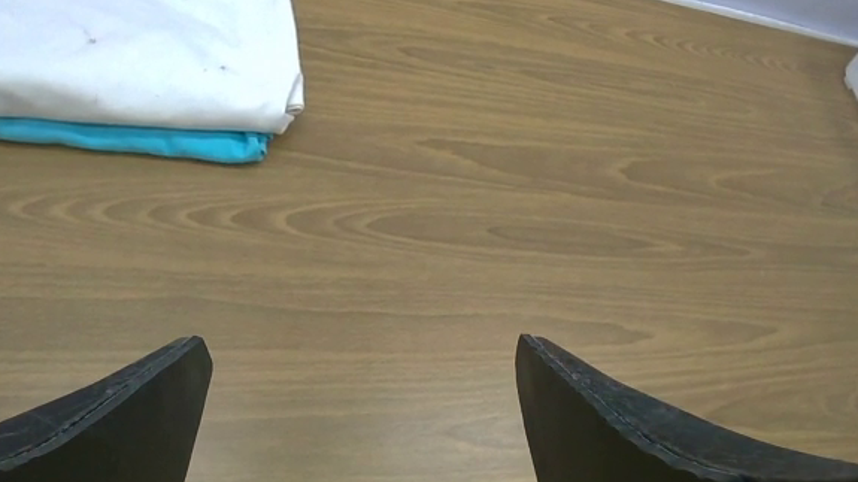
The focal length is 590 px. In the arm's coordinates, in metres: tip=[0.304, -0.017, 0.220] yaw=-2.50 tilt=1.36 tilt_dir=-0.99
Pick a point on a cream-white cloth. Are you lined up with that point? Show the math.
Cream-white cloth: pixel (87, 20)
Going straight down, the gripper lands at: (272, 469)
Gap right in the image ≈ -0.141 m
Gap up in the image ≈ 0.254 m
Image right, in the arm's axes = (cos(yaw), sin(yaw)) = (cos(-2.50), sin(-2.50)) = (-0.801, -0.598)
Image up, in the arm's axes = (-sin(yaw), cos(yaw)) = (0.598, -0.801)
Move = gap right × image right + gap up × image up = -0.141 × (-0.801, -0.598) + 0.254 × (0.598, -0.801) = (0.265, -0.119) m
Target = tip + move = (0.304, -0.017) + (0.265, -0.119) = (0.569, -0.136) m
Distance to move = √(0.265² + (-0.119)²) = 0.290 m
Lined up (within 0.02 m)? 0.290 ≥ 0.02, so no
